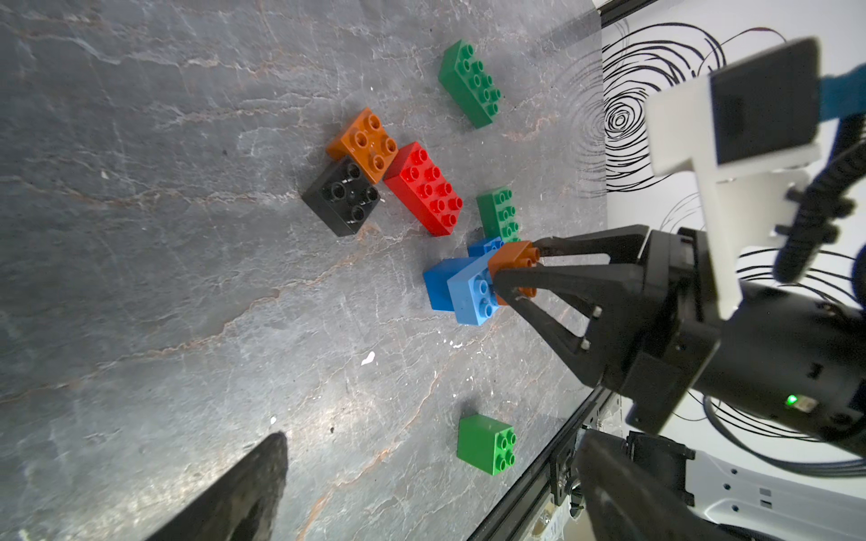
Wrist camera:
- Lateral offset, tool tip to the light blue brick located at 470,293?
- 1 inch to the right
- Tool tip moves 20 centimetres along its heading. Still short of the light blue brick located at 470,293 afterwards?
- no
